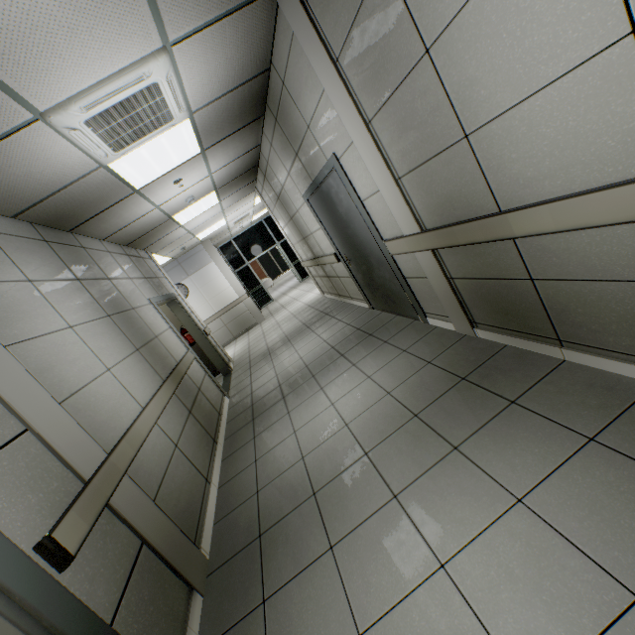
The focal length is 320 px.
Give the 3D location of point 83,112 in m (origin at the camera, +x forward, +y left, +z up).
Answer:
(2.30, 1.69, 1.48)

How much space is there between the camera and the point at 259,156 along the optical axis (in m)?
5.88

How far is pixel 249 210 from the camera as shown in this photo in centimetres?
1014

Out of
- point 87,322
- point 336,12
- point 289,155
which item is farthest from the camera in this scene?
point 289,155

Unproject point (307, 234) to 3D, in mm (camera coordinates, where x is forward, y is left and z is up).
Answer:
(6395, 210, 1669)

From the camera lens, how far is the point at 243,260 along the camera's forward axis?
1403 cm

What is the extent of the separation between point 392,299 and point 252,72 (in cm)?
303

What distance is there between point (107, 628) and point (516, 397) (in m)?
2.60

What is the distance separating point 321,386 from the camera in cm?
399

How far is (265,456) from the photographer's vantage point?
10.9 feet

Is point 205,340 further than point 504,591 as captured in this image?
Yes

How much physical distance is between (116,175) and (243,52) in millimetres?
1858

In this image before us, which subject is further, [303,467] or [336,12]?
[303,467]

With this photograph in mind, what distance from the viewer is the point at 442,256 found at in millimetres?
2752

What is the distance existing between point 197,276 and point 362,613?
1036 centimetres

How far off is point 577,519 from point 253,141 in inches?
218

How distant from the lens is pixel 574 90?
4.14 feet

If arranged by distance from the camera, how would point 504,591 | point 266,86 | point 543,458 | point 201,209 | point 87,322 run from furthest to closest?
point 201,209
point 266,86
point 87,322
point 543,458
point 504,591

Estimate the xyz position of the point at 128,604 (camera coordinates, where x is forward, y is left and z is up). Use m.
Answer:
(1.71, 1.02, -1.55)

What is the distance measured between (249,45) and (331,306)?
510 centimetres

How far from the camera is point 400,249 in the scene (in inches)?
127

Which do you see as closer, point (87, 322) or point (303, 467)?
point (303, 467)

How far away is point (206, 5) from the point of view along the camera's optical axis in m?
2.17
